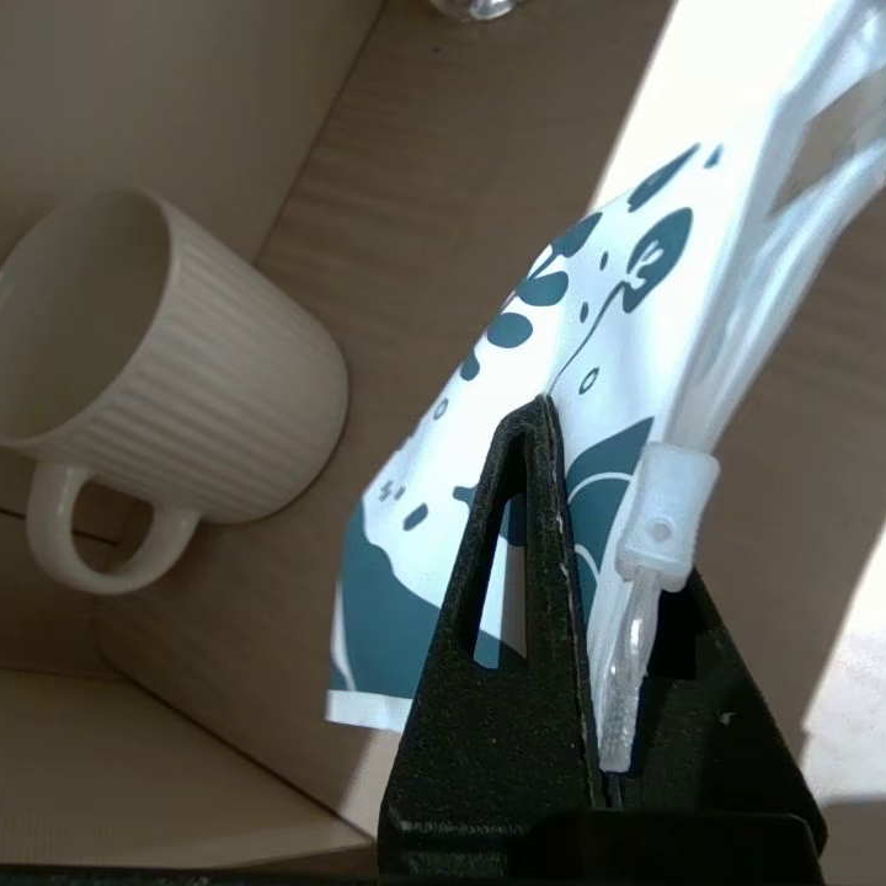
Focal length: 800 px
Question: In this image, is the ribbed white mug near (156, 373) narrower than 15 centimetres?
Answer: Yes.

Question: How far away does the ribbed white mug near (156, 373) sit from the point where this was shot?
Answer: Approx. 22.6 centimetres.

